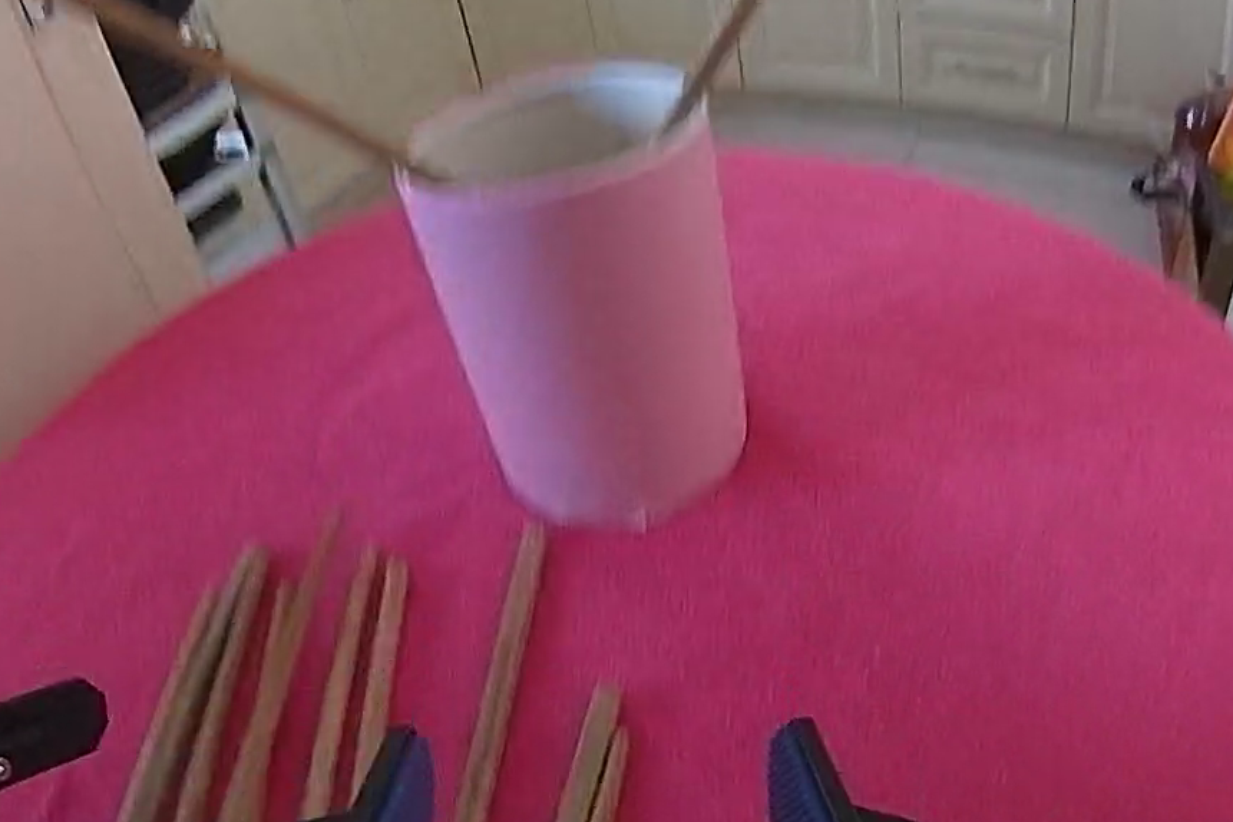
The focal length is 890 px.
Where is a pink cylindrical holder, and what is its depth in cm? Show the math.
Pixel: (582, 326)
Edges: (455, 348), (728, 252)
Size in the image = sqrt((728 - 455)^2 + (348 - 252)^2) = 289 px
True size ≈ 7.4 cm
Distance from the camera = focal length * true size / size in the image = 890 * 7.4 / 289 = 22.8 cm
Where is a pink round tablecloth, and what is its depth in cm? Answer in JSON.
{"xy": [1027, 498], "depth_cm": 23.3}
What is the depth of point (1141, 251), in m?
1.439
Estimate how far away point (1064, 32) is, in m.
1.513
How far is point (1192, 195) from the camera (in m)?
1.115
